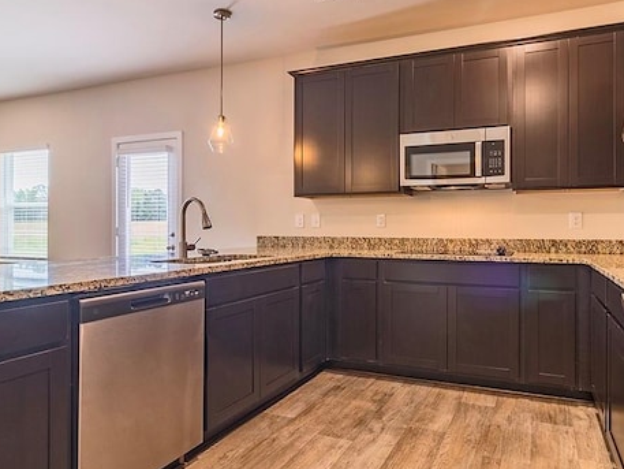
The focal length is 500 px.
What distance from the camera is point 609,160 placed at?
3180 millimetres

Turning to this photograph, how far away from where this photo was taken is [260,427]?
9.01 ft

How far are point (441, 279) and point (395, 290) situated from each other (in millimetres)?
348

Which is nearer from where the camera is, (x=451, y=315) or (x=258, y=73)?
(x=451, y=315)

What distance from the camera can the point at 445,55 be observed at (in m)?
3.62

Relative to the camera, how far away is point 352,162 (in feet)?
13.0

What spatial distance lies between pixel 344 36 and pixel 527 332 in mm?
2673

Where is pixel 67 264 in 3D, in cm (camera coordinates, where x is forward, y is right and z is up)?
(248, -120, -15)

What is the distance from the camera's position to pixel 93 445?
1.80 metres

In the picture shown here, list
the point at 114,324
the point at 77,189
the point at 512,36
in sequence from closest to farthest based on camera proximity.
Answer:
1. the point at 114,324
2. the point at 512,36
3. the point at 77,189

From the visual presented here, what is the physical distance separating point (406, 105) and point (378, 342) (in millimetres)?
1775

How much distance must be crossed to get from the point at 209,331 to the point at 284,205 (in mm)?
2227

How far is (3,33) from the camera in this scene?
4.03 meters

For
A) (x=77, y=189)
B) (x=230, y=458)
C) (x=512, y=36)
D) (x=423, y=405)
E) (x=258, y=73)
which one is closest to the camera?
(x=230, y=458)

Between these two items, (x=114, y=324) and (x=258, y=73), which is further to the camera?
(x=258, y=73)

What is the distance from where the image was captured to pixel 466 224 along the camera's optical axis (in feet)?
12.6

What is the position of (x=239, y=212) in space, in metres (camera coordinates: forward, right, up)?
(4.72, -0.68, 0.20)

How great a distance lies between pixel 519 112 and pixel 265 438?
2.66 m

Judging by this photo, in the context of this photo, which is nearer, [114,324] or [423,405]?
[114,324]

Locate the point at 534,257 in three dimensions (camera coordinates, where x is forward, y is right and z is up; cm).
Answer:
(319, 144, -15)

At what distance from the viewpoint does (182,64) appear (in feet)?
15.7

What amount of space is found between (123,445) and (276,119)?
10.6 feet

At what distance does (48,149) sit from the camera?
571cm
